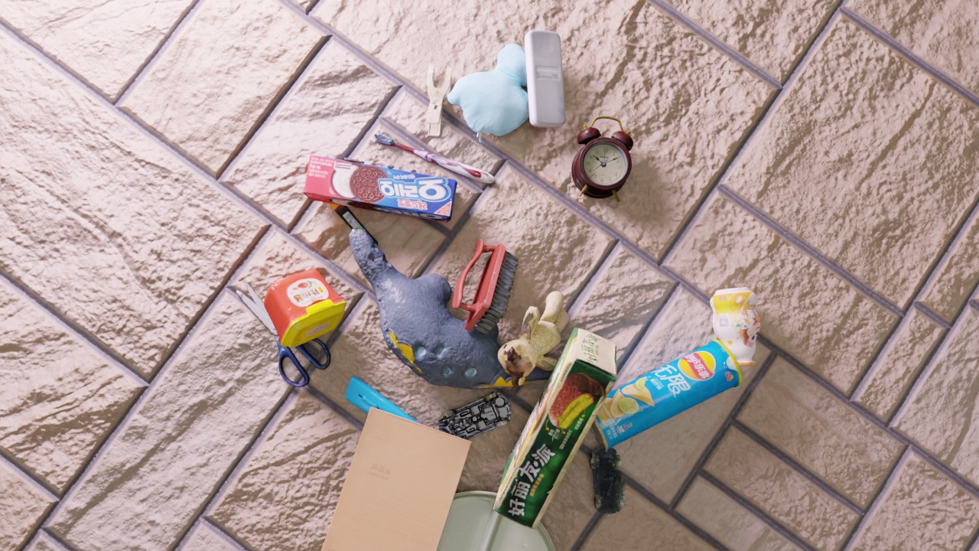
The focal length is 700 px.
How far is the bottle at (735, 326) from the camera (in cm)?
98.3
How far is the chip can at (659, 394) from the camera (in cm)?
96.4
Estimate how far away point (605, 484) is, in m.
0.956
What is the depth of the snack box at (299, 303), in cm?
95.9
